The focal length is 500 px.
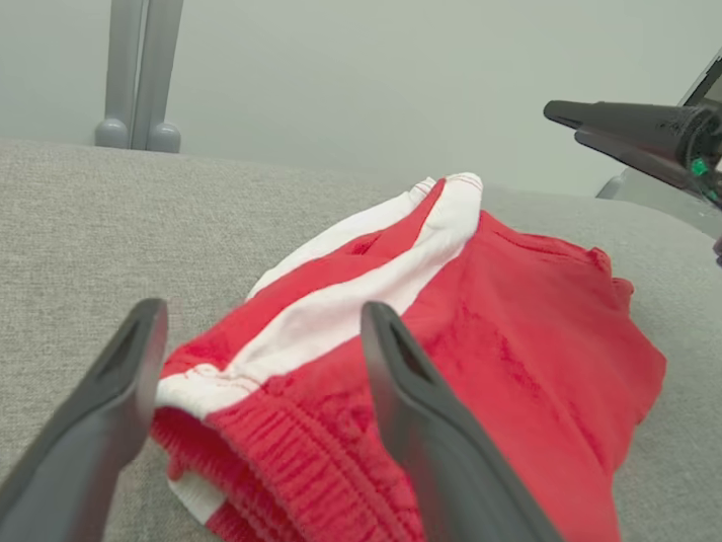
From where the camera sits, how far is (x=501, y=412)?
0.207 metres

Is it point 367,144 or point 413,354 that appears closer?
point 413,354

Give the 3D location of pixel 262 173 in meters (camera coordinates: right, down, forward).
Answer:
(-0.065, -0.066, 0.330)

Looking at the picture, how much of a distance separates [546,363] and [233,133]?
0.528 meters

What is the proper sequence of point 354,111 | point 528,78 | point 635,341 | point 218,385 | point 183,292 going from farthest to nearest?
point 528,78 > point 354,111 > point 635,341 > point 183,292 > point 218,385

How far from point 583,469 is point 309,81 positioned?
0.573m

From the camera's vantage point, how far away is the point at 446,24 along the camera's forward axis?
2.282 feet

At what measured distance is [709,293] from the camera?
1.481ft

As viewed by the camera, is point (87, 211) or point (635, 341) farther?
point (635, 341)

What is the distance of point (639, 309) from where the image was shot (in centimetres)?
37.0

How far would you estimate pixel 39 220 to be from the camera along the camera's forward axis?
0.669 feet

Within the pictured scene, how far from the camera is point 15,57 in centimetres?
46.1

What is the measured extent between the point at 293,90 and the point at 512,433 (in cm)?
55.7

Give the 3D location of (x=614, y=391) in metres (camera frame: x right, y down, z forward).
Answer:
(0.112, 0.055, 0.249)

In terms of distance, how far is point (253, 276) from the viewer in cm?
23.1

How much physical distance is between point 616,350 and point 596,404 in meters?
0.058

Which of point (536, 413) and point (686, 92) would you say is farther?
point (686, 92)

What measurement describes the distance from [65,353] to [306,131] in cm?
58.9

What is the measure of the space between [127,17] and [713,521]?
0.609 m

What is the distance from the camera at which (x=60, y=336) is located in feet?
0.530

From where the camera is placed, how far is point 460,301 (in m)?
0.256

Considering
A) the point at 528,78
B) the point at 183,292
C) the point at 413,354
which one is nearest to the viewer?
the point at 413,354

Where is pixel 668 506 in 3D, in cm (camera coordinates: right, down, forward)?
(12.7, 9.9, 23.1)
